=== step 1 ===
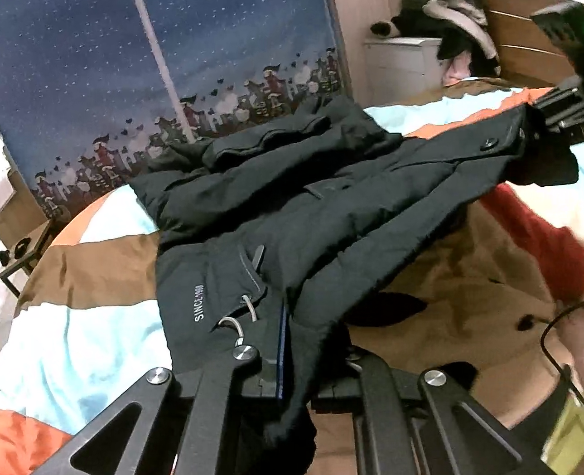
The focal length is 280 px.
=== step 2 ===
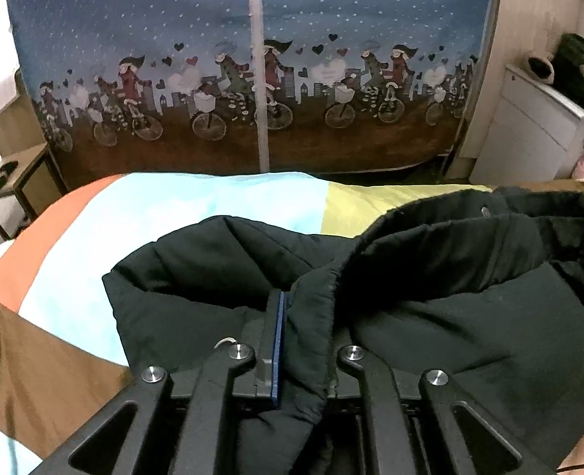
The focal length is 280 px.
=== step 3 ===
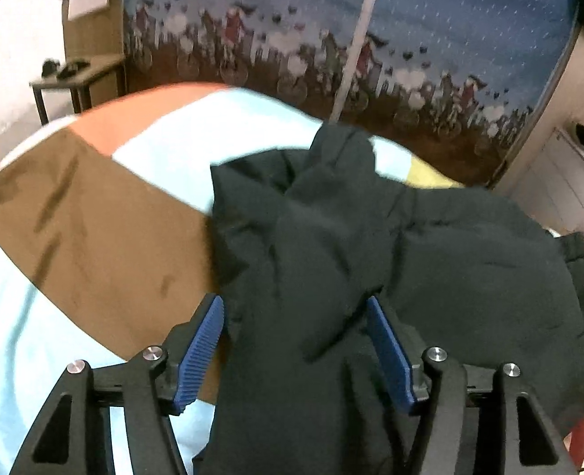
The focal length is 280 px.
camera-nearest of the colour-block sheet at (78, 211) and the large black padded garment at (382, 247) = large black padded garment
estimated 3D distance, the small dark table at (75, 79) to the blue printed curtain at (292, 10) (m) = 0.67
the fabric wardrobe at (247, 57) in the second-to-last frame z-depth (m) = 0.57
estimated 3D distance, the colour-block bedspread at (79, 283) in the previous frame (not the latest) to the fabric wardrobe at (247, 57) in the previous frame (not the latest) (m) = 0.61
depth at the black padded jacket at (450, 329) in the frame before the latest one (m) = 0.13
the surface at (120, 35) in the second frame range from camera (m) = 0.46
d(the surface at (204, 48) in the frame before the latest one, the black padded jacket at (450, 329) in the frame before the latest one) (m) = 0.71
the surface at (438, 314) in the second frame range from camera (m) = 0.14
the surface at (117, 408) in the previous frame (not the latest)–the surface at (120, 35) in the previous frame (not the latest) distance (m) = 0.78
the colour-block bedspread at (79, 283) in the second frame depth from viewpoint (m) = 0.22
